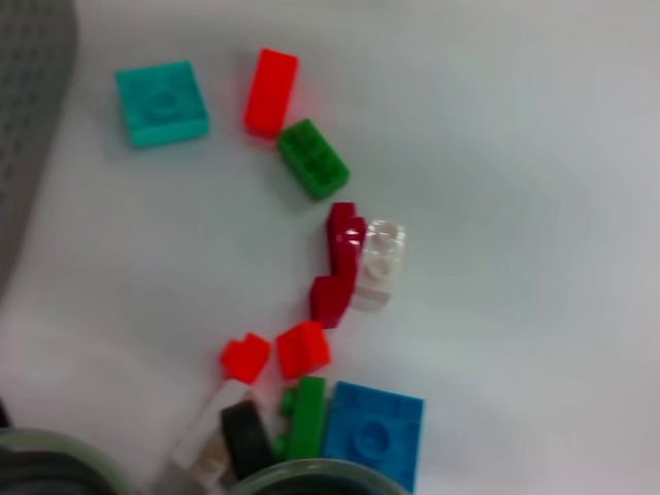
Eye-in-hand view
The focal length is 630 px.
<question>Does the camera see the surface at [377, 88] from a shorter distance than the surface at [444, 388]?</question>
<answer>no</answer>
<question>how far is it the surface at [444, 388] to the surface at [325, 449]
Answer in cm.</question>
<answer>5.3 centimeters</answer>
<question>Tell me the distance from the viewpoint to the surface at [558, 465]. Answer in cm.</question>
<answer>22.6 centimeters</answer>
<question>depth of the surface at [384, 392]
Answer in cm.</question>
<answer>21.8 centimeters</answer>
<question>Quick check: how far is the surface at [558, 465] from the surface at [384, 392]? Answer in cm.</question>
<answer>6.9 centimeters</answer>
